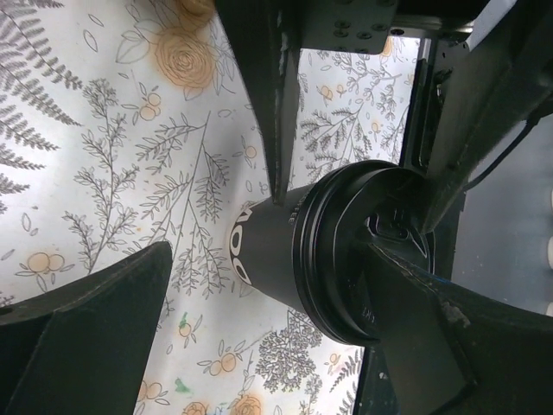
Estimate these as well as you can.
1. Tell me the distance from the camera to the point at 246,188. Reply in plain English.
The depth of the point at 246,188 is 25.0 cm.
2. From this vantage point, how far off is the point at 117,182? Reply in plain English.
The point at 117,182 has a depth from the camera of 20.1 cm.
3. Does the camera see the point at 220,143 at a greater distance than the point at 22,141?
Yep
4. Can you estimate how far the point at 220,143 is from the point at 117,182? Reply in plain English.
In the real scene, the point at 117,182 and the point at 220,143 are separated by 7.5 cm, point to point.
